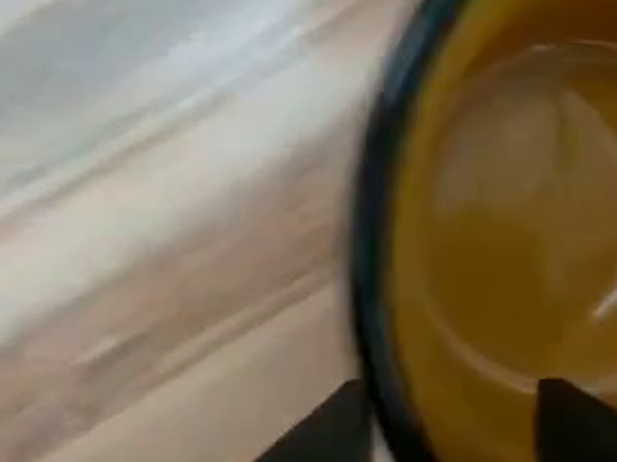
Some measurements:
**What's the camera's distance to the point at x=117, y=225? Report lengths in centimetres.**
18.2

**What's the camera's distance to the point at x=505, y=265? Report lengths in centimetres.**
15.6

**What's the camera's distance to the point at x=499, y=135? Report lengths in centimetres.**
15.4

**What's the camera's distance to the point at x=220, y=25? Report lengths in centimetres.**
17.9

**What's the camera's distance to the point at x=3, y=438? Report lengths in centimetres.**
18.5

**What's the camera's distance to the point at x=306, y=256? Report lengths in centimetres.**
18.5

